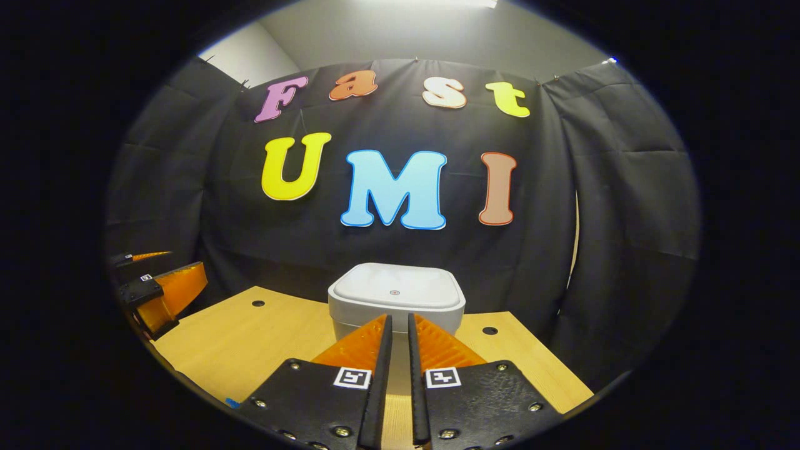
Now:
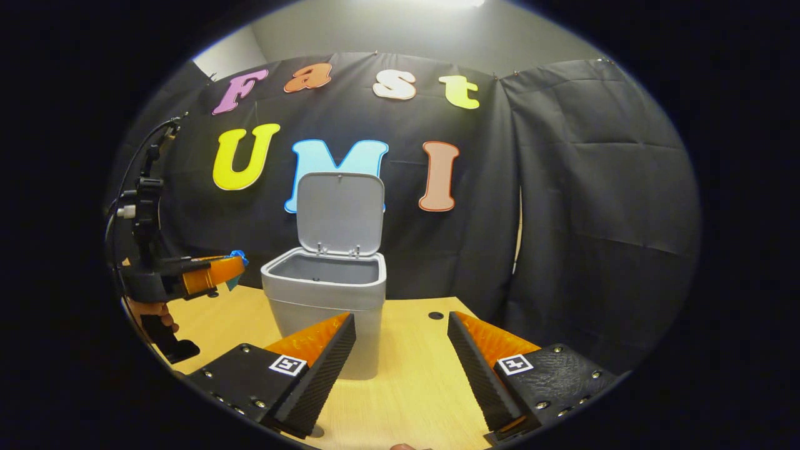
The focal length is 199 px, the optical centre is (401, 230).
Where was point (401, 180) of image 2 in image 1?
[461, 193]
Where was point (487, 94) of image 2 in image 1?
[534, 100]
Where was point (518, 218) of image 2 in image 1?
[573, 231]
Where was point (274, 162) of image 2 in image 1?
[327, 173]
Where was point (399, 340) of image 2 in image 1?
hidden
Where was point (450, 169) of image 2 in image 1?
[509, 181]
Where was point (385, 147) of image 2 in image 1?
[443, 159]
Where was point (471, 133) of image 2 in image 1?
[526, 143]
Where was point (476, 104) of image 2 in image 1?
[526, 111]
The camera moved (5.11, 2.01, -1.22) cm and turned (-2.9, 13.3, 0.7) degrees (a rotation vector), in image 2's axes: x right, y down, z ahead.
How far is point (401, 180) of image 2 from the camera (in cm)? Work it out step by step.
In image 1: (461, 193)
Lens distortion: too large to triangulate
Estimated depth ≈ 67.8 cm
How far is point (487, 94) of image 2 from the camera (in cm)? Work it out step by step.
In image 1: (534, 100)
Lens distortion: too large to triangulate
Estimated depth ≈ 70.1 cm
